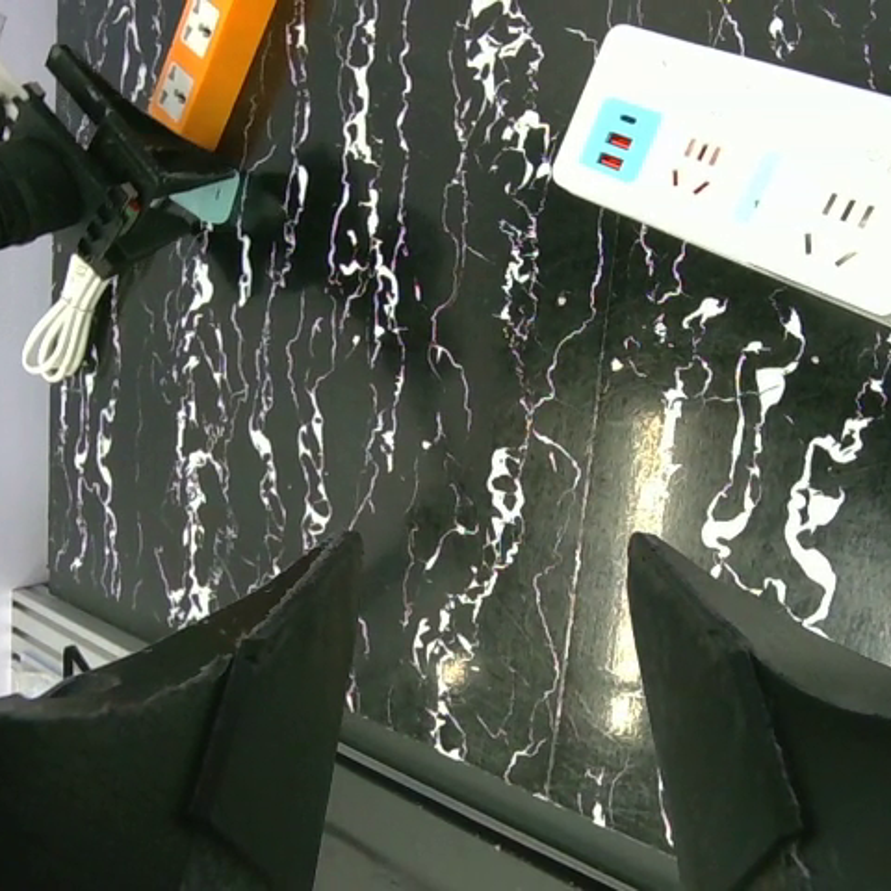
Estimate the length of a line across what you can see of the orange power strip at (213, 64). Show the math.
Physical span ~ 5.7 cm
Endpoints: (171, 47), (245, 77)
Span in the image = sqrt((245 - 171)**2 + (77 - 47)**2) = 80 px
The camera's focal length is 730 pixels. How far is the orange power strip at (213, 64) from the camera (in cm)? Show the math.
Depth = focal length * physical span / span in the image = 730 * 5.7 / 80 = 52.0 cm
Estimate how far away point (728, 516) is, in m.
0.359
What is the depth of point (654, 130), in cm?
33.7
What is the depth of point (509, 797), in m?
0.442
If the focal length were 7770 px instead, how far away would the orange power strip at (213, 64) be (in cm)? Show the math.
Depth = focal length * physical span / span in the image = 7770 * 5.7 / 80 = 553.6 cm
